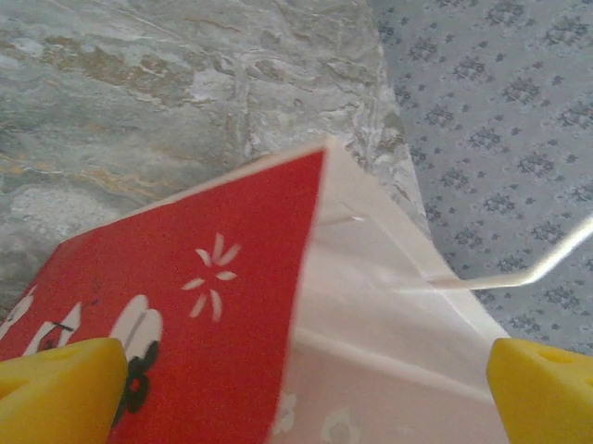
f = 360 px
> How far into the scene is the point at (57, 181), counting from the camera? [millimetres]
266 millimetres.
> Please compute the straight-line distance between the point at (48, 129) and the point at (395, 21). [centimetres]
58.6 centimetres.
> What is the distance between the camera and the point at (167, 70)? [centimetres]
33.2 centimetres.
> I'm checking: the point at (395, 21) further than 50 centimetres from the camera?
Yes.
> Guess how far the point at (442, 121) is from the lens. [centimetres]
64.1 centimetres.
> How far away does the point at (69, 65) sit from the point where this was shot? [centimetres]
27.8 centimetres.
